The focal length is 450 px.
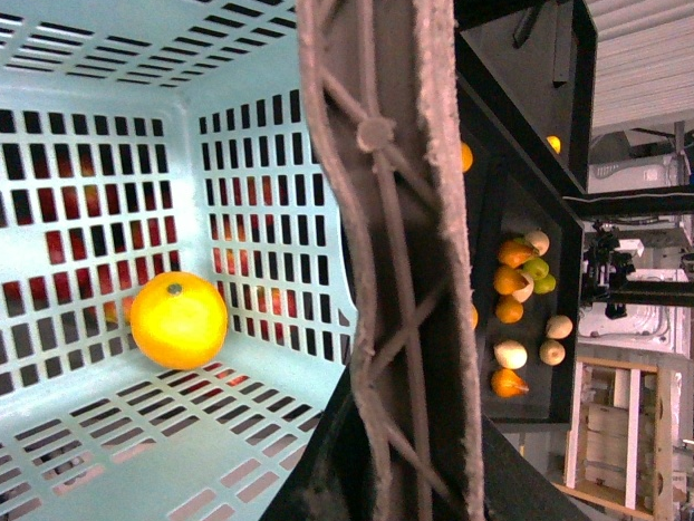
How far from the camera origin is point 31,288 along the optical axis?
278 millimetres

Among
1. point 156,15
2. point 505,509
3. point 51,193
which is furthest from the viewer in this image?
point 51,193

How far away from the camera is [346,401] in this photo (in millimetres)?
81

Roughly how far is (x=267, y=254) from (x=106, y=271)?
4.33 inches

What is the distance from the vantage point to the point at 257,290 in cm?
33.3

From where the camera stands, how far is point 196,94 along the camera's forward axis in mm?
316

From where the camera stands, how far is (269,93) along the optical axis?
11.19 inches

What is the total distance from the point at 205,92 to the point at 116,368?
0.678 feet

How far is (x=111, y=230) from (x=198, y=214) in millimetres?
69

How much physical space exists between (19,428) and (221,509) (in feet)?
0.465

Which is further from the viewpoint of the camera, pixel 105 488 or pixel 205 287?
pixel 205 287

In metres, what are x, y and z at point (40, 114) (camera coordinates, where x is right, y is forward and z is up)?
(-0.185, 0.267, 0.088)

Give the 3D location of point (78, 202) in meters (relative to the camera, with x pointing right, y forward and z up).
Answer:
(-0.170, 0.280, 0.037)

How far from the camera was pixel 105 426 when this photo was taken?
0.901 feet

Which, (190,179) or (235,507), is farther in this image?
(190,179)

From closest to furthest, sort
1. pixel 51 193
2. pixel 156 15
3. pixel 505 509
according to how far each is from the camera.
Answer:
pixel 505 509
pixel 156 15
pixel 51 193

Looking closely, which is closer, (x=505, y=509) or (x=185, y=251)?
(x=505, y=509)

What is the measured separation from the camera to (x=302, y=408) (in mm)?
310

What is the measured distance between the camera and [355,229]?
73mm

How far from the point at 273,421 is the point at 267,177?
7.86 inches

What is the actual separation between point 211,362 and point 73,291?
0.364 feet

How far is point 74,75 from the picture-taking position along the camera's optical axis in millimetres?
285

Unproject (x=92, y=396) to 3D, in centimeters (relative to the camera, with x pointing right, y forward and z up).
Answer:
(-17.4, 30.0, -9.3)
